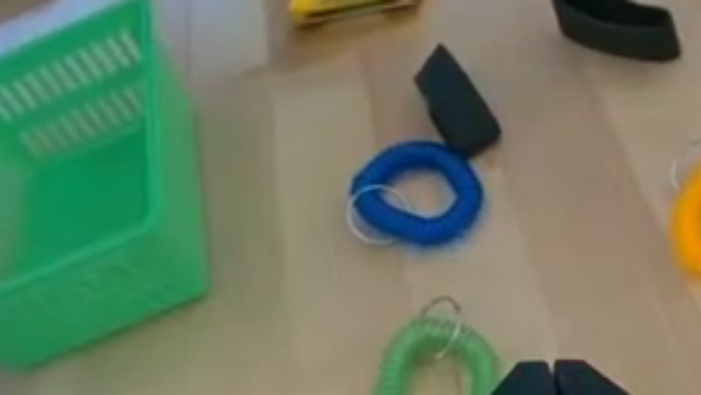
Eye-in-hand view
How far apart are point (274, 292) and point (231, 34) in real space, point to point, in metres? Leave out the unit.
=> 0.185
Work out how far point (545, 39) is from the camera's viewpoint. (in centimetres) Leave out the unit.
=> 36.3
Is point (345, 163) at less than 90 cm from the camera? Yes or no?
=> yes
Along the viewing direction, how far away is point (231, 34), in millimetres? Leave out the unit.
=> 462
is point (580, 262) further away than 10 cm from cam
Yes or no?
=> yes
